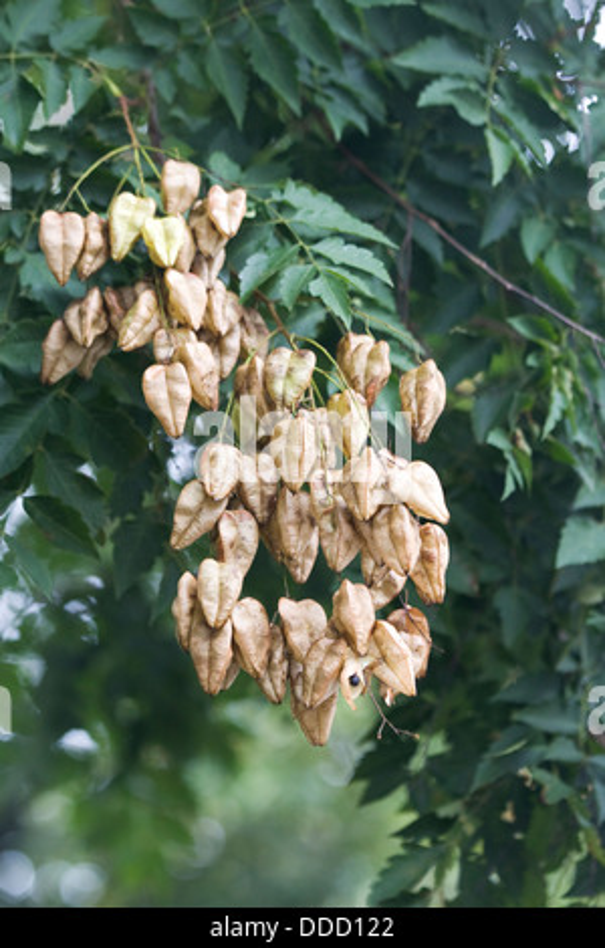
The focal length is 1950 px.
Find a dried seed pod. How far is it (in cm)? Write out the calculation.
Position in the image: (210, 652)
Edges: (198, 606), (216, 692)
Size in the image = sqrt((216 - 198)**2 + (692 - 606)**2) = 88 px
Physical size ~ 4.0 cm
Depth = focal length * physical size / size in the image = 1950 * 4.0 / 88 = 88.6 cm
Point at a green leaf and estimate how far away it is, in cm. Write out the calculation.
Position in the image: (228, 79)
Edges: (212, 43), (243, 124)
Size in the image = sqrt((243 - 212)**2 + (124 - 43)**2) = 87 px
Physical size ~ 5.3 cm
Depth = focal length * physical size / size in the image = 1950 * 5.3 / 87 = 118.8 cm
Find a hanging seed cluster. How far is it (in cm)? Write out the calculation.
Position in the image: (271, 460)
Edges: (122, 194), (392, 698)
Size in the image = sqrt((392 - 122)**2 + (698 - 194)**2) = 572 px
Physical size ~ 26.6 cm
Depth = focal length * physical size / size in the image = 1950 * 26.6 / 572 = 90.7 cm
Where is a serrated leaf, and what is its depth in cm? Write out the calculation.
Position in the image: (59, 525)
Edges: (27, 497), (95, 555)
Size in the image = sqrt((95 - 27)**2 + (555 - 497)**2) = 89 px
Physical size ~ 5.0 cm
Depth = focal length * physical size / size in the image = 1950 * 5.0 / 89 = 109.6 cm
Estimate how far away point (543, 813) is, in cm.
128.5
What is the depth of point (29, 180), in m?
1.116
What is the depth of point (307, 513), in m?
0.904
